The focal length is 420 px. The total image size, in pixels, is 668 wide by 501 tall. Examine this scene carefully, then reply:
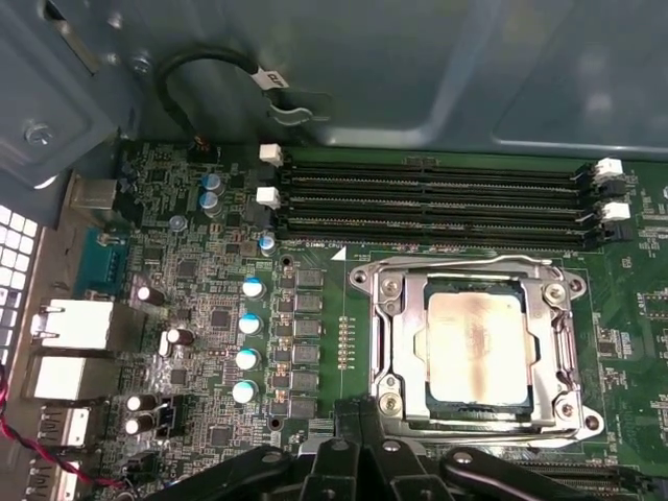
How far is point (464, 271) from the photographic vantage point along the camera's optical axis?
0.176 metres

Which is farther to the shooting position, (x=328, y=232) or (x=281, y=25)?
(x=328, y=232)

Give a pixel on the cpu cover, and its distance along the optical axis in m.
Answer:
[391, 346], 0.168 m

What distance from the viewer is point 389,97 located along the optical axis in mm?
167

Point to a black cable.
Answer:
[209,52]

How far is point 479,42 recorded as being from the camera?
135mm

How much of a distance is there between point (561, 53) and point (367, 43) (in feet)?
0.213

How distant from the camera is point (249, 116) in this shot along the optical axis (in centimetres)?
17.7

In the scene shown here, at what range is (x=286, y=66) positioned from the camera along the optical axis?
15.1 cm

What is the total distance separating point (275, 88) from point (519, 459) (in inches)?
6.81

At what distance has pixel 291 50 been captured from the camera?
144mm

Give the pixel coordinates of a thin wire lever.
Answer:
[459,262]

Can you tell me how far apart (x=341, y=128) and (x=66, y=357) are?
0.468ft

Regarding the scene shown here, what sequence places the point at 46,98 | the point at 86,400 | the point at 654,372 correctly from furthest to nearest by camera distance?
the point at 654,372
the point at 86,400
the point at 46,98

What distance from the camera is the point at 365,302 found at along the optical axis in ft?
0.578

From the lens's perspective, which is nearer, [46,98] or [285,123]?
[46,98]

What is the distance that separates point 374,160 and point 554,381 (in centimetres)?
12.0

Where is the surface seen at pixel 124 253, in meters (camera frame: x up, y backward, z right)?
(0.001, -0.180, -0.090)

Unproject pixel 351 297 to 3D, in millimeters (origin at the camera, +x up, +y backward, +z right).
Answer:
(-18, -177, 8)

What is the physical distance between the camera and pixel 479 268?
177mm
